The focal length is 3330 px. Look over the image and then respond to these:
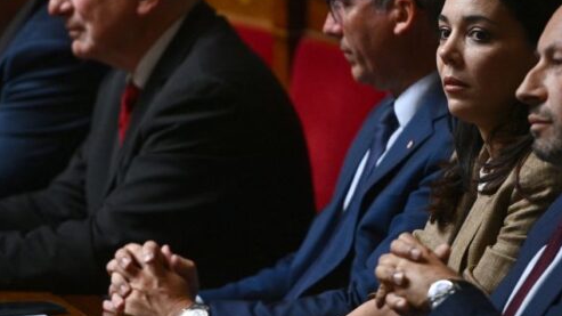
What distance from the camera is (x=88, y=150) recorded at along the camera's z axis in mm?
6613

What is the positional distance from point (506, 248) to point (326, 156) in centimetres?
312

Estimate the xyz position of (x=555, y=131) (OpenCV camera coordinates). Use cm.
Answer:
(34, -3, 406)

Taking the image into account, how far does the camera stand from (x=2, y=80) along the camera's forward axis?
282 inches

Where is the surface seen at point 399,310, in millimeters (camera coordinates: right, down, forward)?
(146, 189, 4111)

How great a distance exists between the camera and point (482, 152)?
4.81m

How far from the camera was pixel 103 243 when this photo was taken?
19.3 ft

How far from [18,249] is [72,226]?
0.12m

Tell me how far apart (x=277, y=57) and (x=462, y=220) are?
3.28 metres

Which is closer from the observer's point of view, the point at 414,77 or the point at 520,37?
the point at 520,37

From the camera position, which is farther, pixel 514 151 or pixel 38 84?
pixel 38 84

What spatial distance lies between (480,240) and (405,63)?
98cm

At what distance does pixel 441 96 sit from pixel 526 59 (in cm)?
74

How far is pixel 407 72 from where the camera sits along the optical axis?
18.1 ft

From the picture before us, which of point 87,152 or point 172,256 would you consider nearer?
point 172,256

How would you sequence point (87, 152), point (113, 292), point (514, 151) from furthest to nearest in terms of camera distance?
point (87, 152)
point (113, 292)
point (514, 151)

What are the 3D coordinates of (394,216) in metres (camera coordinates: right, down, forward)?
(0.18, 0.09, 5.27)

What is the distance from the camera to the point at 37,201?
21.7ft

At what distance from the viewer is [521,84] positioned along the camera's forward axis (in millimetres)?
4263

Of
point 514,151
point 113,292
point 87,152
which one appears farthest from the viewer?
point 87,152

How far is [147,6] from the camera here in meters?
6.29

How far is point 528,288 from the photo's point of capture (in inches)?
163

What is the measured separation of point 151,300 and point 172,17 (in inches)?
45.1
